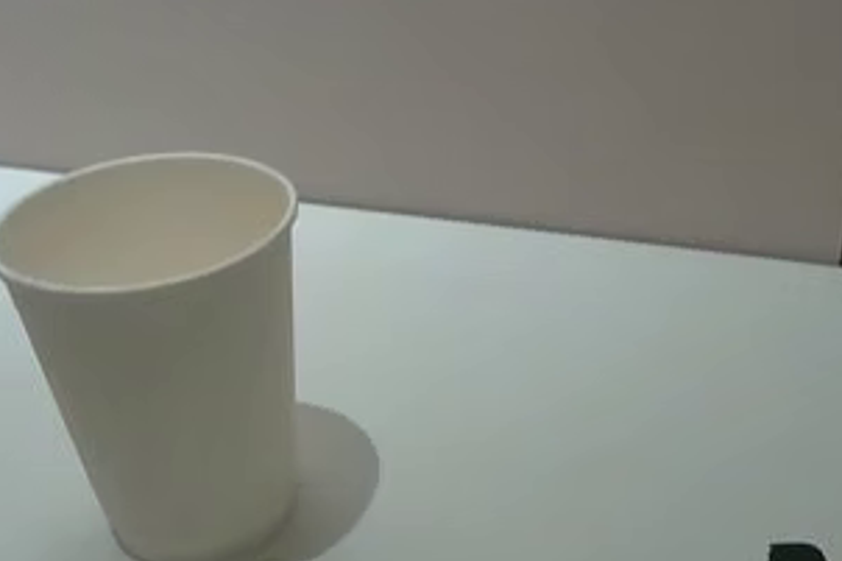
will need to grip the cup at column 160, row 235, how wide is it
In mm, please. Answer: 71
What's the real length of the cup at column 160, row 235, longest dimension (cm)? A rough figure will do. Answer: 13
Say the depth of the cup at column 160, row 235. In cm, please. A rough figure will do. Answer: 36
